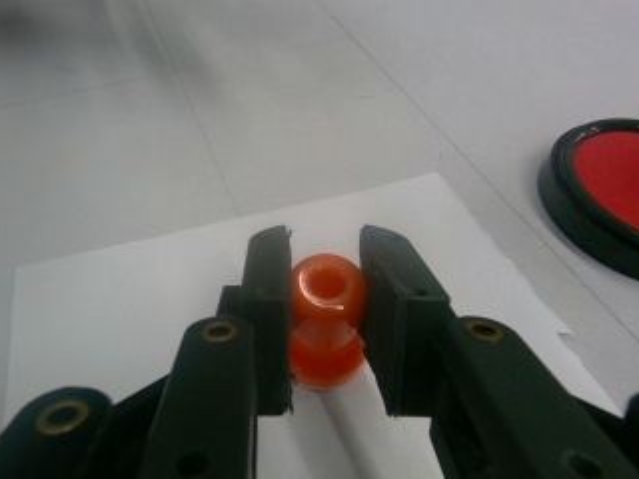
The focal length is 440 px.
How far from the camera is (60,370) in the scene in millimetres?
113

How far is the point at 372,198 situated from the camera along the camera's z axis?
0.520 ft

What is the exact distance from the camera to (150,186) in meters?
0.15

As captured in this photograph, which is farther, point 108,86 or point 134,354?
point 108,86

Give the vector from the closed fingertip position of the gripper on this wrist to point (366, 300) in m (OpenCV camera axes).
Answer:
(0.009, 0.005, -0.027)

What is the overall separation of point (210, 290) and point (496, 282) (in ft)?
0.29

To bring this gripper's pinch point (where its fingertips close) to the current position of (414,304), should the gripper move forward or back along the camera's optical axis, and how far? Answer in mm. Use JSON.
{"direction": "back", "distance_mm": 42}

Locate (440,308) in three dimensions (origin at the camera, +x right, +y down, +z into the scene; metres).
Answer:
(0.019, 0.011, 0.071)

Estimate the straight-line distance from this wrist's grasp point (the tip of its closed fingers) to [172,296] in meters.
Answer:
0.05

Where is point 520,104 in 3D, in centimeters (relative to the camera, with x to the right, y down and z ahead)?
(8.8, -6.0, 19.8)

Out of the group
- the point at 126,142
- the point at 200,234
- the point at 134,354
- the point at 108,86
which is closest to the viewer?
the point at 134,354

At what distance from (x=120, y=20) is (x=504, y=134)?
0.660ft

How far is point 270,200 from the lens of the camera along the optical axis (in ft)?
0.51

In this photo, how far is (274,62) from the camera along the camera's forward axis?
0.21 metres

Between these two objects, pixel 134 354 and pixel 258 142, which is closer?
pixel 134 354

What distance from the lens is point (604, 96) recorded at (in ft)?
0.67

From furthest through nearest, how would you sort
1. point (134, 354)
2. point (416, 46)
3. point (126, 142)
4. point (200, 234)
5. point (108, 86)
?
point (416, 46)
point (108, 86)
point (126, 142)
point (200, 234)
point (134, 354)

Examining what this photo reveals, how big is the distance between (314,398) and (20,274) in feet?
0.33

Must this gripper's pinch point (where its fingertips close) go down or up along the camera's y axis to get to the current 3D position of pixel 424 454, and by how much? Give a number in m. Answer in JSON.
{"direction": "down", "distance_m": 0.046}

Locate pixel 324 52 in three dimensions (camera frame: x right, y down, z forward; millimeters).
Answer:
(2, -93, 215)

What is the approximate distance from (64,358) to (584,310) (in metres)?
0.15

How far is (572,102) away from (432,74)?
62mm

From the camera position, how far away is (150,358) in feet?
0.39

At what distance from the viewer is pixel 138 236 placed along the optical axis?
14.2cm

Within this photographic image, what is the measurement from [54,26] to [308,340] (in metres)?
0.23

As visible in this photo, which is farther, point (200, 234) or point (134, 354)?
point (200, 234)

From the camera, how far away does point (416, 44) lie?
22.5cm
